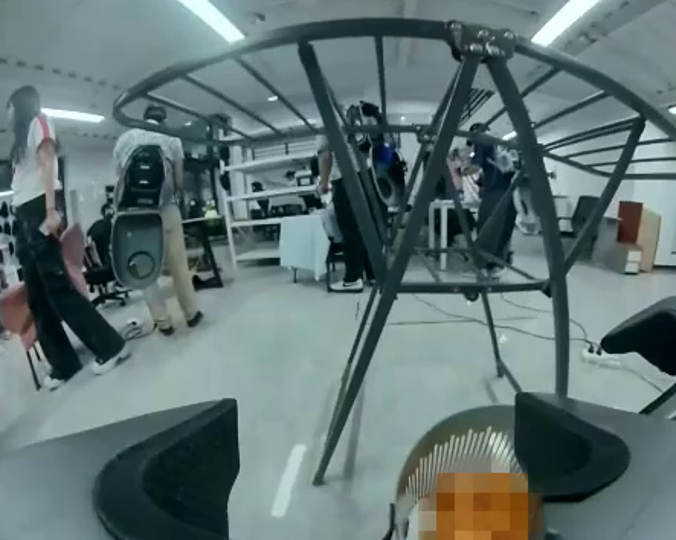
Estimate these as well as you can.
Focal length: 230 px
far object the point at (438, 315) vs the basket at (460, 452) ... point at (438, 315)
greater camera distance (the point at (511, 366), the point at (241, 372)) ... point at (241, 372)
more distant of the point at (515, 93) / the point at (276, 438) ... point at (276, 438)
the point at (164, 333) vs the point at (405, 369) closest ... point at (405, 369)
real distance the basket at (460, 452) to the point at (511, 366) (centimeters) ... 65.7
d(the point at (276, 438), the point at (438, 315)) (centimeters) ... 113.6
